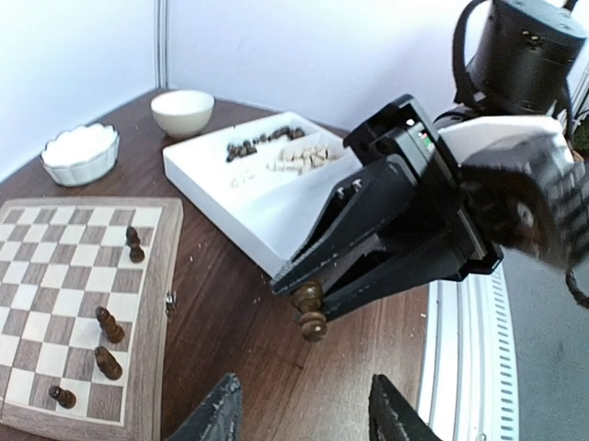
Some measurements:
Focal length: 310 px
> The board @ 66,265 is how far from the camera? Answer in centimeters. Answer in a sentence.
The board @ 66,265 sits 26.2 centimeters from the camera.
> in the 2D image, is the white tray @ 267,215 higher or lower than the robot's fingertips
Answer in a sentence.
The white tray @ 267,215 is higher in the 2D image.
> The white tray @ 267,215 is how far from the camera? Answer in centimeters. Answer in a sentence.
The white tray @ 267,215 sits 40.1 centimeters from the camera.
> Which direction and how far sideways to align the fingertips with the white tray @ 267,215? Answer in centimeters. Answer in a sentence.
To be in line with the white tray @ 267,215, the fingertips should slide 5.1 centimeters left.
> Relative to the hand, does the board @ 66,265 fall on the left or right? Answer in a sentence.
With the gripper as reference, the board @ 66,265 sits to the left.
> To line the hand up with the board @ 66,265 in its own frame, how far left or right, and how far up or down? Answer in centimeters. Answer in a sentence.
Aligning the claw with the board @ 66,265 in the end effector's frame takes 25.4 centimeters left and 5.6 centimeters down.
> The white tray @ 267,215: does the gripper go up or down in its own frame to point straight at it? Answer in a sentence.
To aim directly at the white tray @ 267,215, the end effector must shift, in its own frame, down.
